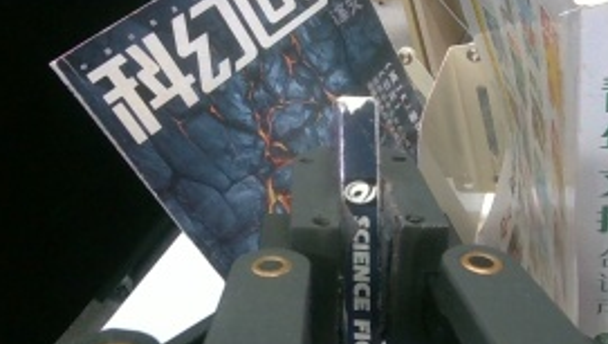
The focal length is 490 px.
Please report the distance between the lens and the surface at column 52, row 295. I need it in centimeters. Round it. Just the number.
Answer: 119
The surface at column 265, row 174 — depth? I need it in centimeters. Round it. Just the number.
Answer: 28
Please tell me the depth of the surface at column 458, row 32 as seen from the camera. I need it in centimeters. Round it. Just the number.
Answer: 187
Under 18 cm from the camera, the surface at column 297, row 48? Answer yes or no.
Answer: no
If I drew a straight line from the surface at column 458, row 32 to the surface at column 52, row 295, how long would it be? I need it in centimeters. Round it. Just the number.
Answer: 162
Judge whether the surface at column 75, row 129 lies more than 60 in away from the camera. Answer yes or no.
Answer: no
